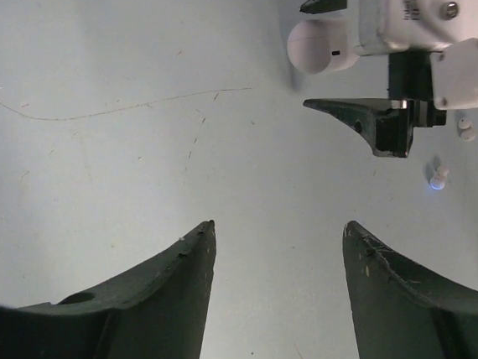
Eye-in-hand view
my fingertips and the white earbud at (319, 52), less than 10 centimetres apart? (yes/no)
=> no
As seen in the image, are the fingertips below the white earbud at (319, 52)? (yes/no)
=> yes
